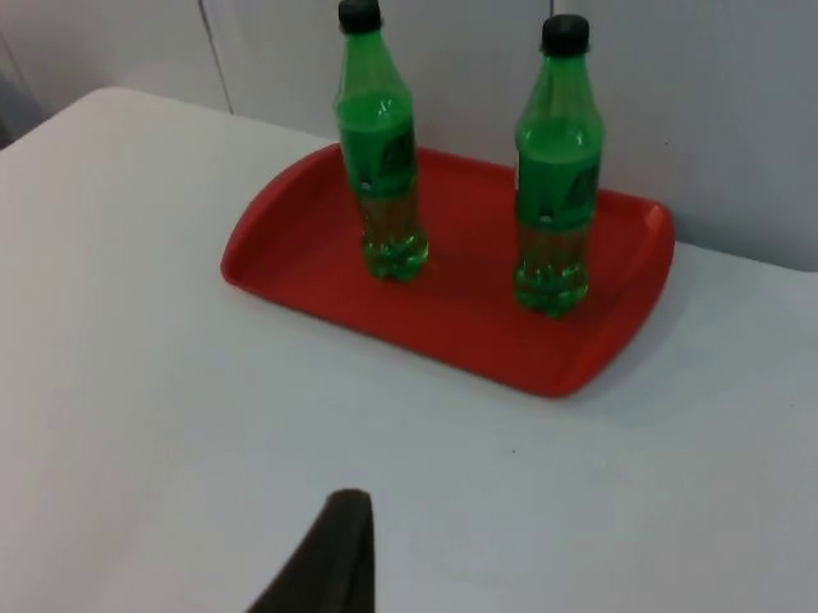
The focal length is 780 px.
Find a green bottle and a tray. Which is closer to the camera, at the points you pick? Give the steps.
Green bottle: pixel (560, 128), depth ≈ 53.5 cm
Tray: pixel (294, 248), depth ≈ 74.2 cm
Comparison: 53.5 < 74.2
Closer: green bottle
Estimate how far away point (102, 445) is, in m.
0.605
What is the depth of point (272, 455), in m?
0.579
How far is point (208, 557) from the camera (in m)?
0.526
